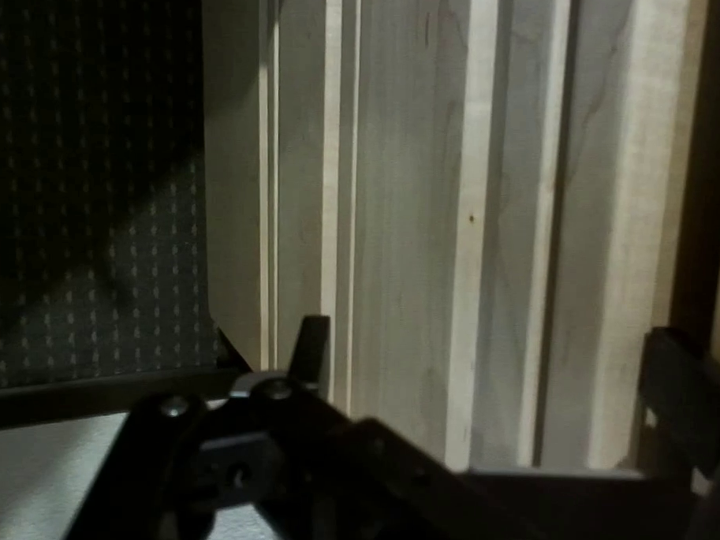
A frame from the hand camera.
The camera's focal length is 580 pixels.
| the point at (x=497, y=127) farther than the tray near (x=612, y=226) by | 42 mm |
| sensor-to-point at (x=404, y=394) distance | 269 mm |
| farther one between the point at (x=413, y=467) and the point at (x=629, y=276) | The point at (x=629, y=276) |
